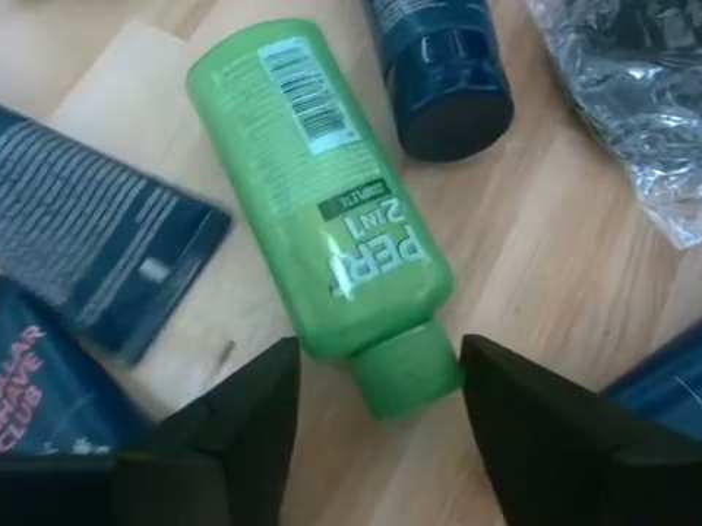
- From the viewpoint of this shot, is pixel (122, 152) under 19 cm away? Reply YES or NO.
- YES
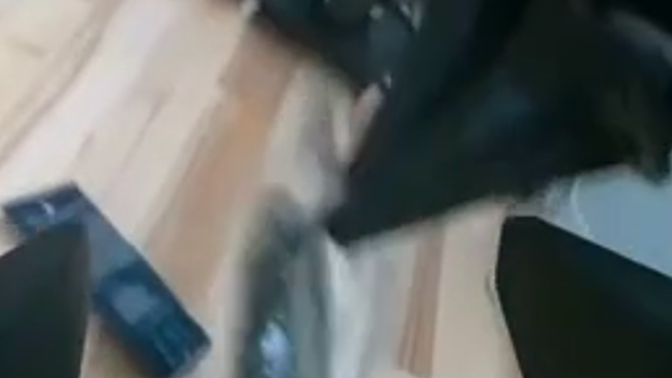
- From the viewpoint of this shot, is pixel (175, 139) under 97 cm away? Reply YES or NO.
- YES
